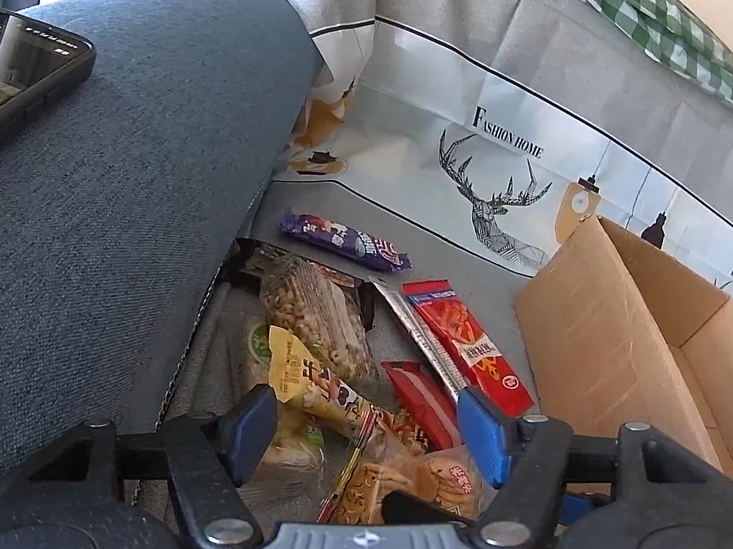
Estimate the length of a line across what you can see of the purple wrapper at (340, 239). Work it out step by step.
Real span ~ 12.0 cm
Endpoints: (282, 217), (410, 267)
Apparent span = sqrt((410 - 282)**2 + (267 - 217)**2) = 137 px
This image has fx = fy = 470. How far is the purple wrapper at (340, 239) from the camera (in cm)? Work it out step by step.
Distance from the camera = focal length * real span / apparent span = 470 * 12.0 / 137 = 41.2 cm
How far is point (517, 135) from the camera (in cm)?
61.9
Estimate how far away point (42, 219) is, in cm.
10.5
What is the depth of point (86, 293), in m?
0.11
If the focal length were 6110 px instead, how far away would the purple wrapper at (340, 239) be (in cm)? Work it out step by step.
Distance from the camera = focal length * real span / apparent span = 6110 * 12.0 / 137 = 535.2 cm
